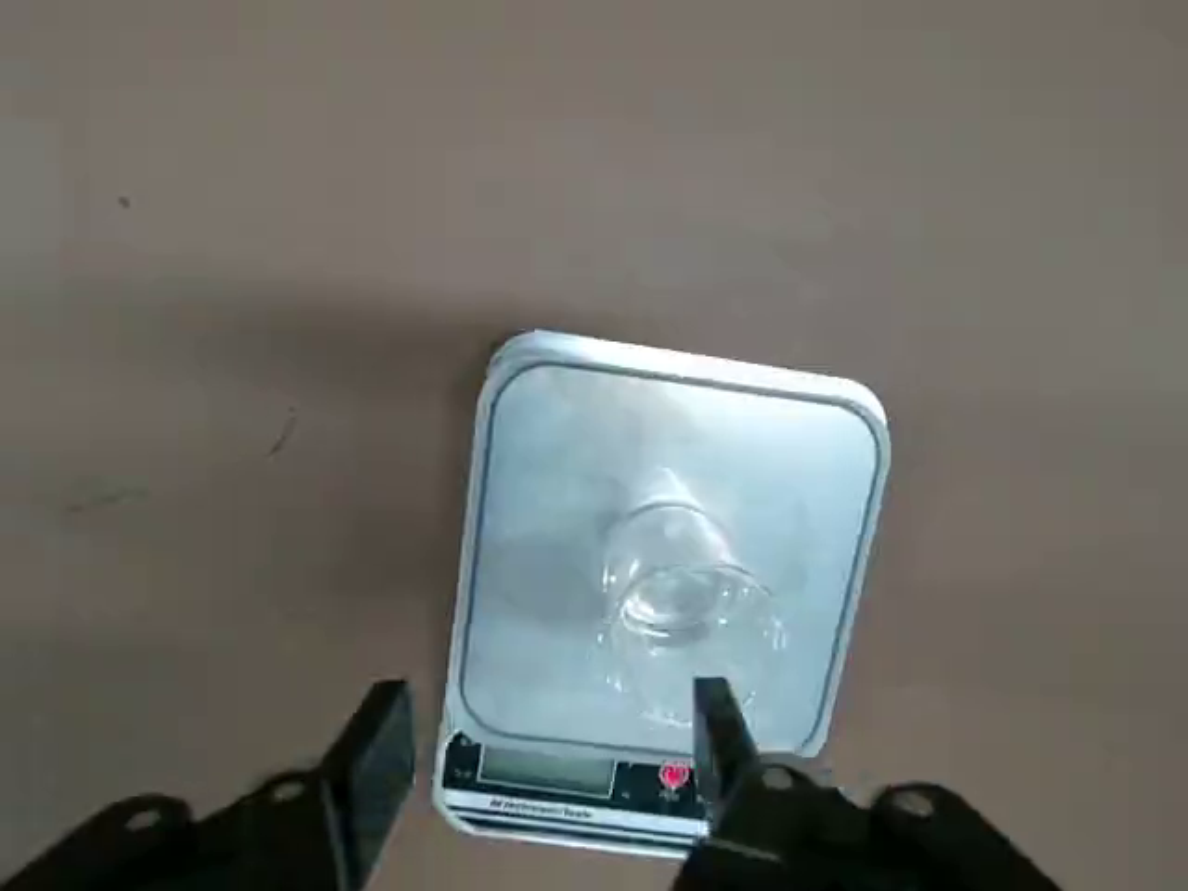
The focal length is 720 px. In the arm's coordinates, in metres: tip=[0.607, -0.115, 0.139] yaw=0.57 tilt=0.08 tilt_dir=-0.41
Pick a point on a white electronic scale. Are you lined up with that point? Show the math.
White electronic scale: pixel (667, 576)
Spot straight below the gripper: (560, 554)
Offset right in the image ≈ 0.037 m
Offset up in the image ≈ -0.008 m
Image right, in the arm's axes = (cos(yaw), sin(yaw)) = (cos(0.57), sin(0.57)) = (0.842, 0.540)
Image up, in the arm's axes = (-sin(yaw), cos(yaw)) = (-0.540, 0.842)
Move = offset right × image right + offset up × image up = 0.037 × (0.842, 0.540) + (-0.008) × (-0.540, 0.842) = (0.035, 0.013) m
New position = tip + move = (0.607, -0.115) + (0.035, 0.013) = (0.642, -0.102) m
Length of the move = √(0.035² + 0.013²) = 0.037 m
Lined up (within 0.02 m)? 0.037 ≥ 0.02, so no
